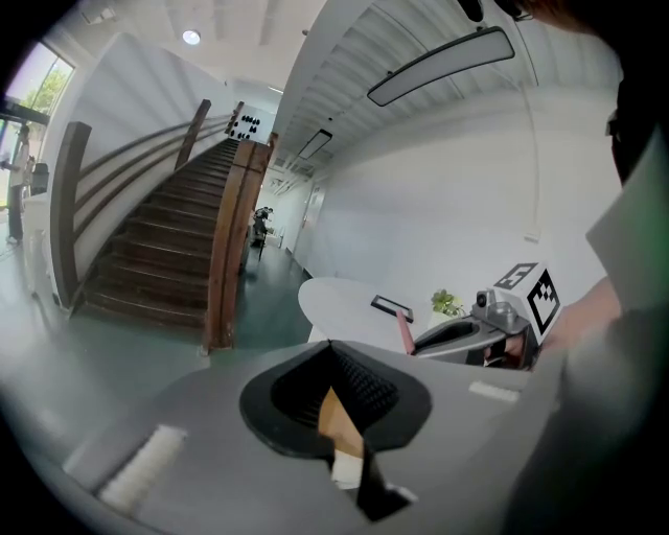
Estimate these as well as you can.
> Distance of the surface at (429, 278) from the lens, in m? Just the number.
1.076
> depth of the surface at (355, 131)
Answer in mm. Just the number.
1987
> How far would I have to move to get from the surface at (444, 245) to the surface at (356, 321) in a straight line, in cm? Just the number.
100.3
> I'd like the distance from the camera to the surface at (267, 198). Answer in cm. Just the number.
490.9
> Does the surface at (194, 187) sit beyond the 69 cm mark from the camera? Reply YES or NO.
YES
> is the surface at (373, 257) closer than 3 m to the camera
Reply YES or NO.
YES
